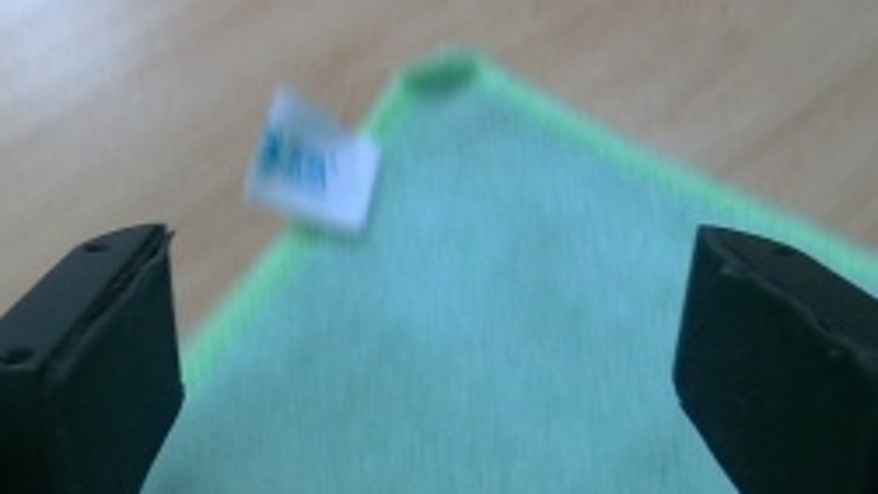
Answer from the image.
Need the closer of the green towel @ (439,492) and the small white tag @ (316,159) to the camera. The green towel.
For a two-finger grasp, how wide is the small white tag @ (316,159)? About 2.8 centimetres.
